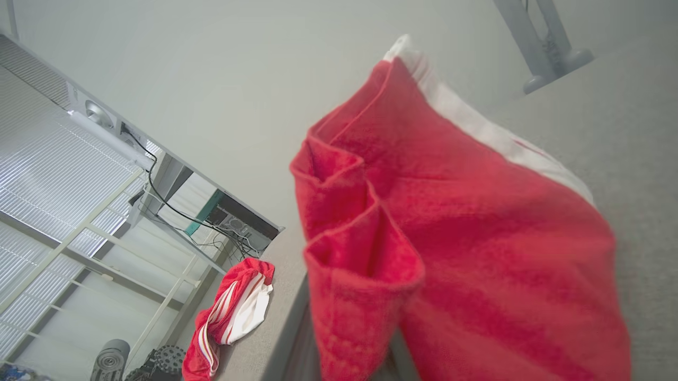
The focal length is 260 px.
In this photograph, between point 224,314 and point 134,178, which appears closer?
point 224,314

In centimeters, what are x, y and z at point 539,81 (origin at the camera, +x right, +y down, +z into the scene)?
(38.2, -24.8, 48.5)

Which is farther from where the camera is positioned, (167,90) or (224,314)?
(167,90)

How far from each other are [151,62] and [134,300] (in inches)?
69.74

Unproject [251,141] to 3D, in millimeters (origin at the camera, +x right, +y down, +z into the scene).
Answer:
(-267, -214, 803)

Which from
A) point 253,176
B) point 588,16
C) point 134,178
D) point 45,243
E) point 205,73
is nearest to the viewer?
point 588,16

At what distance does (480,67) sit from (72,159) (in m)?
2.577

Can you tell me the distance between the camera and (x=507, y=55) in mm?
475

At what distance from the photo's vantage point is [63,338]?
1517 millimetres

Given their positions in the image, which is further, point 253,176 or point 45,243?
point 45,243

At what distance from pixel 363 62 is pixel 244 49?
10.98 inches

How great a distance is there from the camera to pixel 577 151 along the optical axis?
0.185 meters

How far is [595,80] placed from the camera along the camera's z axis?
22.1cm

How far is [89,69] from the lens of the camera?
0.751 metres

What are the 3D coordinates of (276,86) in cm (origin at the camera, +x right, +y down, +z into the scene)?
(-15.4, -30.9, 64.5)

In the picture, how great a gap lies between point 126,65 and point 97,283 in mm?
1686

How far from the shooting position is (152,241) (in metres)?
1.982

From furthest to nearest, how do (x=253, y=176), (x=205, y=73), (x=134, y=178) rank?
(x=134, y=178), (x=253, y=176), (x=205, y=73)

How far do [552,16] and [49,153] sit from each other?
8.995ft

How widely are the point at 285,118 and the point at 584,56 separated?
0.637 meters

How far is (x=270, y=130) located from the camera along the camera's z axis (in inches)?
29.59

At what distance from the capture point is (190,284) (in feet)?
6.679

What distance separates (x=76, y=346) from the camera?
5.050 feet
